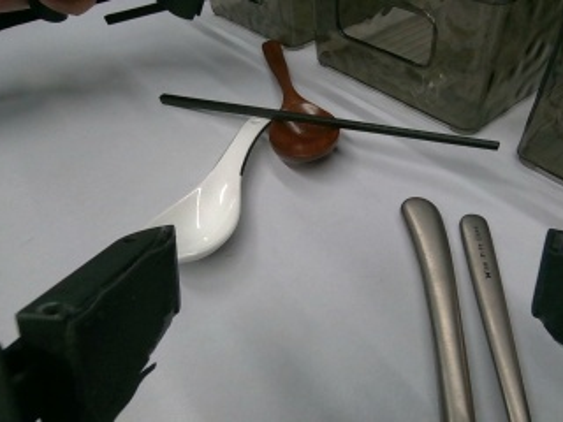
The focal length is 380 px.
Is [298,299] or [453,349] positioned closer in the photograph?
[453,349]

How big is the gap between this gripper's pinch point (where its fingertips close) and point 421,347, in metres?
0.063

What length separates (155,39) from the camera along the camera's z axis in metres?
0.392

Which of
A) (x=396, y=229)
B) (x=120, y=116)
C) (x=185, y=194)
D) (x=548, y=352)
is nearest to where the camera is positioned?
(x=548, y=352)

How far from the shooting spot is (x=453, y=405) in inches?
4.81

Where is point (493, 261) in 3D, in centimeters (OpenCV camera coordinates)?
(9.1, 2.2, 15.6)

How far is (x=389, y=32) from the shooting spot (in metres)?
0.304

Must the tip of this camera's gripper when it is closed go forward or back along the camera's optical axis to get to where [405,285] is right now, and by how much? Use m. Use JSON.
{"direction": "forward", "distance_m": 0.048}

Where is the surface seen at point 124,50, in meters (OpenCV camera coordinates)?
(-0.152, -0.157, 0.386)

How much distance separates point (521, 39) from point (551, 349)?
156mm

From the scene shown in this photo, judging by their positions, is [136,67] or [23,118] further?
[136,67]

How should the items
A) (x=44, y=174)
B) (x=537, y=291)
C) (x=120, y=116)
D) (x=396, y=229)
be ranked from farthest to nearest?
(x=120, y=116) > (x=44, y=174) > (x=396, y=229) > (x=537, y=291)

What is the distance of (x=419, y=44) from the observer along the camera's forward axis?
0.927 ft

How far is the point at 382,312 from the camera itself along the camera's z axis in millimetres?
153

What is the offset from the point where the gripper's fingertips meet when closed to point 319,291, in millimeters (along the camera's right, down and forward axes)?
(-2, 28, 54)

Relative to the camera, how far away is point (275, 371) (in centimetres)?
14.5

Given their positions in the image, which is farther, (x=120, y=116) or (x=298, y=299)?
(x=120, y=116)

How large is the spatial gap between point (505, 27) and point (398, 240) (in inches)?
4.59

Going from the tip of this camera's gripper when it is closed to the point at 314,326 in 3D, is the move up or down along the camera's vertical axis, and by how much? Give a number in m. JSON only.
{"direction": "down", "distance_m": 0.040}

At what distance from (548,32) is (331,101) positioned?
0.441 feet

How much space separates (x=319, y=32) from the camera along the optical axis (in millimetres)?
286

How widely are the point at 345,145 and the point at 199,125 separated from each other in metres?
0.105

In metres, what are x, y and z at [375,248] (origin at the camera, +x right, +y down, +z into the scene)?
(0.044, 0.018, 0.175)

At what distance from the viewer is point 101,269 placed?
6.8 centimetres

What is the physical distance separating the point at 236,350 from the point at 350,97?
0.618 ft

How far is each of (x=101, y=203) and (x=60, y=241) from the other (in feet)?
0.098

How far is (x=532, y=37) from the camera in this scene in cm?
19.5
